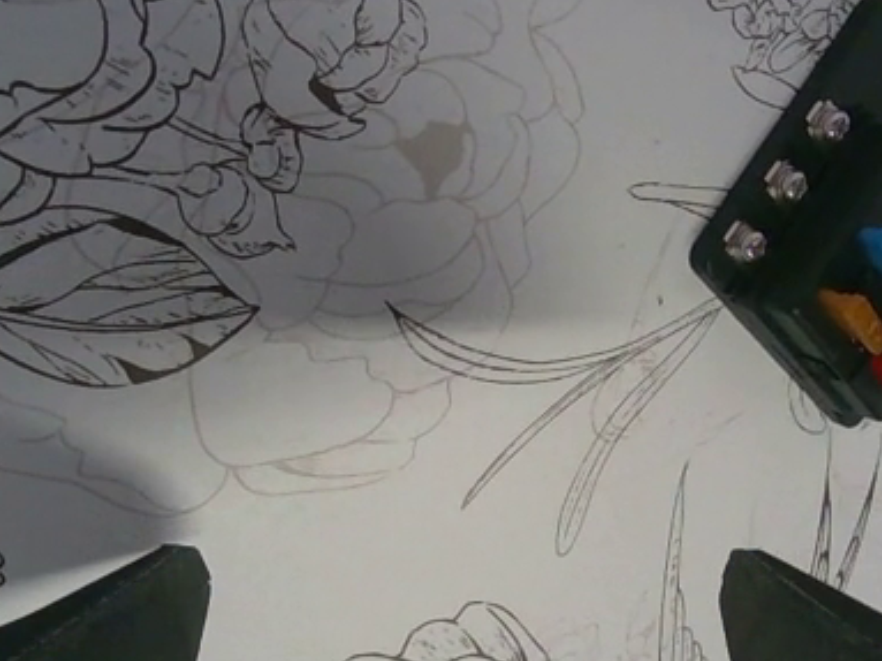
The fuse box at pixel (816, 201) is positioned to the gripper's right.
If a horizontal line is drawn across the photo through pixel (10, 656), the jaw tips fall above it.
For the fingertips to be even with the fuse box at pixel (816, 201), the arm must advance 0.083 m.
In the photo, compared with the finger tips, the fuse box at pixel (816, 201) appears higher.
